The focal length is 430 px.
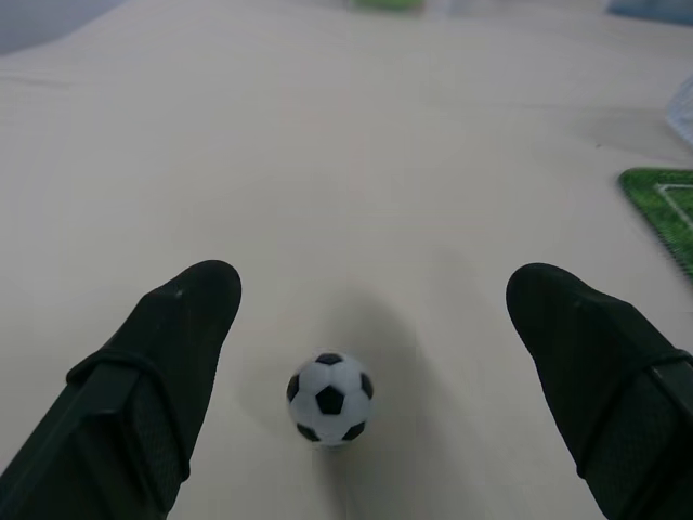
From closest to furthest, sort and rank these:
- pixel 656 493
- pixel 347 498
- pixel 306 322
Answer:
pixel 656 493 < pixel 347 498 < pixel 306 322

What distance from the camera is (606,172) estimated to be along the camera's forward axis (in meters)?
0.199

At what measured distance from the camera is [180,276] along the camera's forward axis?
0.088 metres

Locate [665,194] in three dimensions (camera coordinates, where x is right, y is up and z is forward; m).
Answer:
(0.139, 0.029, 0.184)

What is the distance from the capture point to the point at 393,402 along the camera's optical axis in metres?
0.111

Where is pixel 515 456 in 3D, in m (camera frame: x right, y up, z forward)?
(0.040, -0.046, 0.100)

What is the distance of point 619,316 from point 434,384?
55 mm

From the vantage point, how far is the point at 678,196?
0.183m

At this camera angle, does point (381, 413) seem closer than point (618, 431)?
No

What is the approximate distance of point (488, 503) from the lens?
0.306ft

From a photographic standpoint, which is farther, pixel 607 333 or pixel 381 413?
pixel 381 413

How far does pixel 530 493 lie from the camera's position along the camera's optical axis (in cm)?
9.4

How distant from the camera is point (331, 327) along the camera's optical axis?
0.418ft

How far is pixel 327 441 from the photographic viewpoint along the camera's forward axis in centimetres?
9.9

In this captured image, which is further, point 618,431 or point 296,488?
point 296,488

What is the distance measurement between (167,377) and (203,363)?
18 millimetres

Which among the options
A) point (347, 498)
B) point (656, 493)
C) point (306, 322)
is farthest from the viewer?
point (306, 322)

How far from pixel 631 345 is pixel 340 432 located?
2.43 inches

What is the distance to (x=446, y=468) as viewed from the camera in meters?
0.099

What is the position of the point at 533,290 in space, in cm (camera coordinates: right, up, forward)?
(4.1, -0.6, 9.4)

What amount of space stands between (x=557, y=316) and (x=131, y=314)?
0.078 metres

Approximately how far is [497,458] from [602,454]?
35 millimetres

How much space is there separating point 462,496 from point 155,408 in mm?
70
